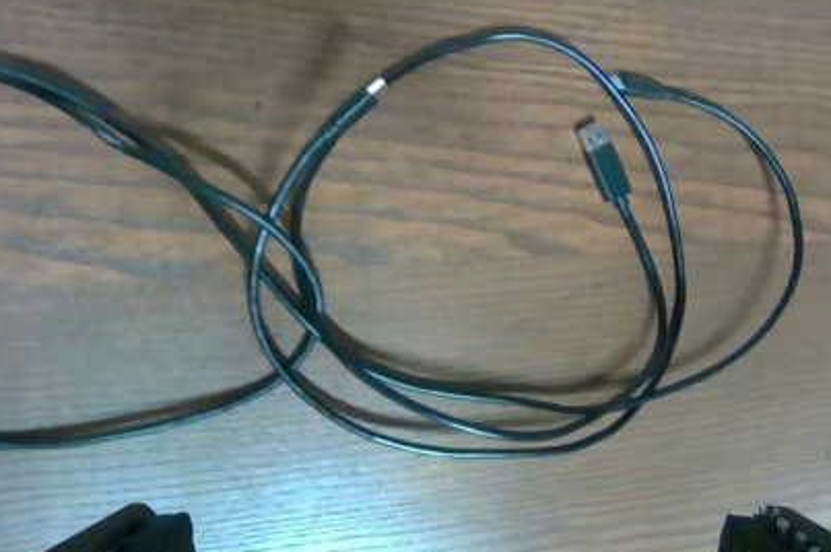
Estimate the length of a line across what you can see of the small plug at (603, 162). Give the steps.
Physical size ≈ 4.5 cm
Endpoints: (585, 119), (621, 203)
Size in the image = √((621 − 585)² + (203 − 119)²) = 91 px
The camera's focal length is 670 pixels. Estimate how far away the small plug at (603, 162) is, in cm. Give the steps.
Depth = focal length × physical size / size in the image = 670 × 4.5 / 91 = 33.1 cm
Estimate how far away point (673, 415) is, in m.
0.360
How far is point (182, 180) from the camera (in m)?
0.265
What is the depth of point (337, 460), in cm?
30.1
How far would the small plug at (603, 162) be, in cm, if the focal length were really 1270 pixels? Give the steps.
Depth = focal length × physical size / size in the image = 1270 × 4.5 / 91 = 62.8 cm
